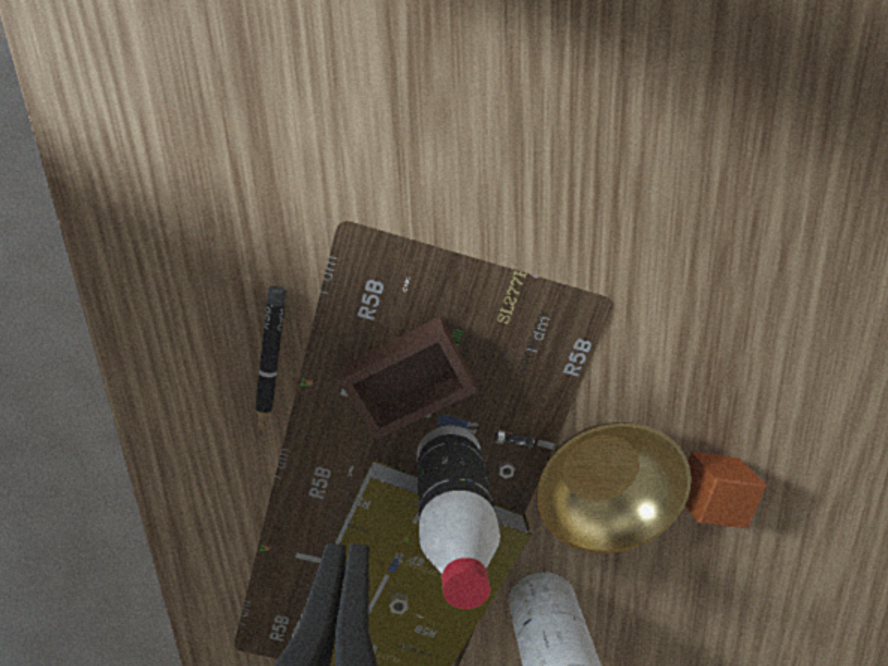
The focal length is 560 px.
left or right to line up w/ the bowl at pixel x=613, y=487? Right
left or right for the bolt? Right
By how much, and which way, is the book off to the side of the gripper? 0.2 inches to the right
